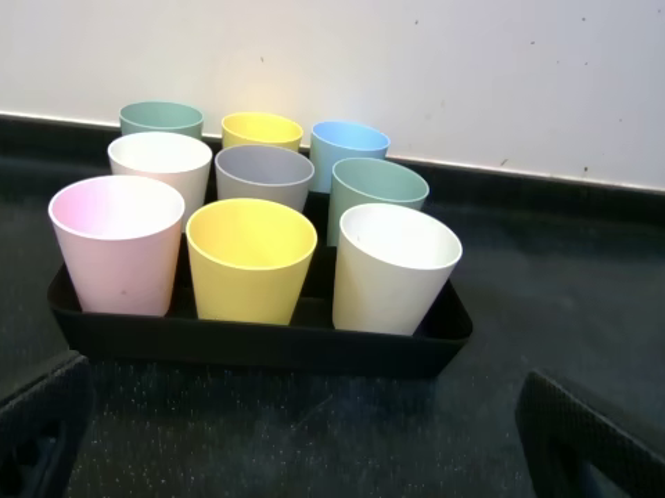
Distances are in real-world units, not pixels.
The straight-line distance between the spot at pixel (57, 39) and the spot at pixel (295, 163) is 288 mm.
Between the spot at pixel (273, 29) and the spot at pixel (581, 80), the one closer to the camera is the spot at pixel (273, 29).
Looking through the camera, the spot at pixel (57, 39) is about 428 mm away.
Measured from the camera, the spot at pixel (295, 163) is 393 mm away.
From the camera's viewpoint, the closer of the spot at pixel (563, 292) and the spot at pixel (463, 179) is the spot at pixel (563, 292).
The spot at pixel (108, 104) appears at a camera distance of 470 mm.
